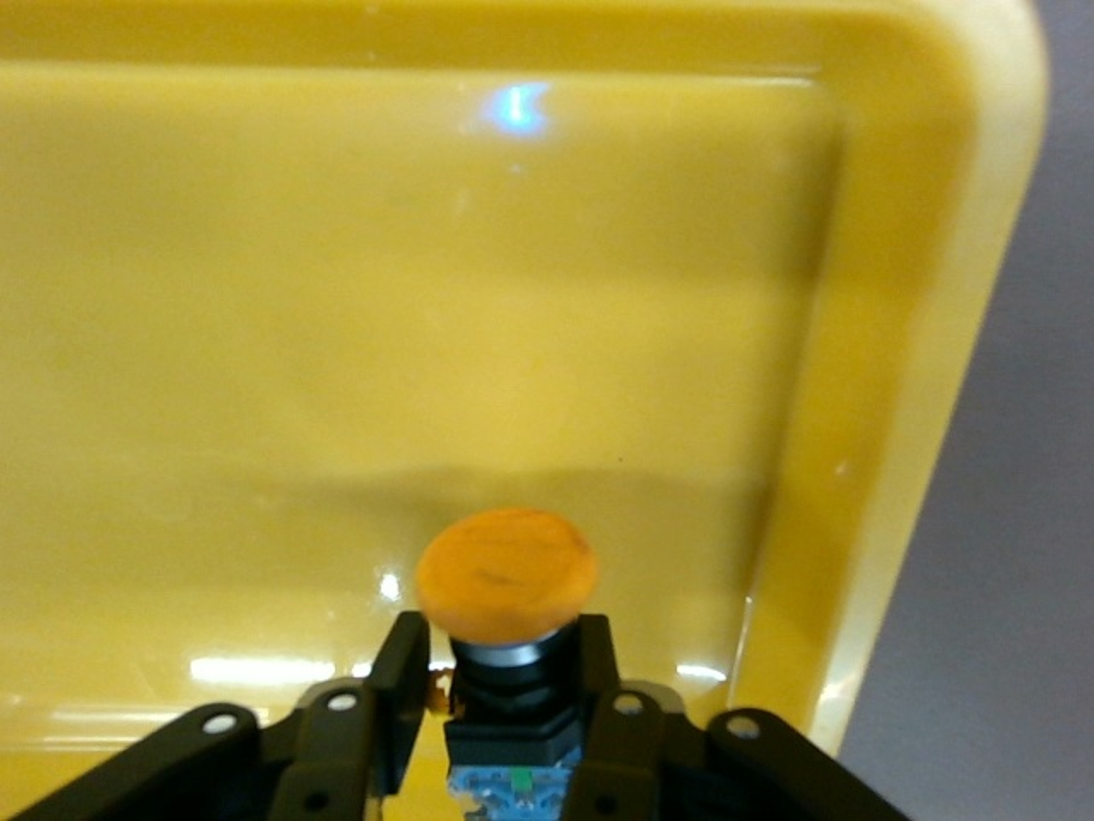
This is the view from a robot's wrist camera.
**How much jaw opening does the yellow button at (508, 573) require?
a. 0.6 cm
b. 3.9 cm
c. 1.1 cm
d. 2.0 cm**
b

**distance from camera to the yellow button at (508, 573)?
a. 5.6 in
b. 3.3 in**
a

